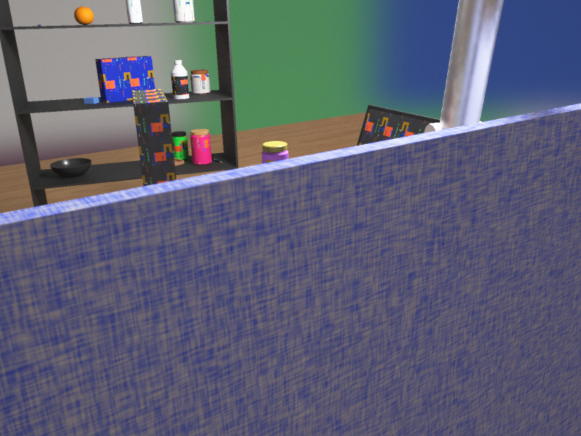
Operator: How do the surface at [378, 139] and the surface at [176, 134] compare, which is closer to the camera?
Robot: The surface at [378, 139]
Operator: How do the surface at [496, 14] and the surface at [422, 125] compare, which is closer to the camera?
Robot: The surface at [496, 14]
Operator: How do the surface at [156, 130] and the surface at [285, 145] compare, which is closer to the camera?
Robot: The surface at [156, 130]
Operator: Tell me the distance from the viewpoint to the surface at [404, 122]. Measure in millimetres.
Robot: 1155 mm
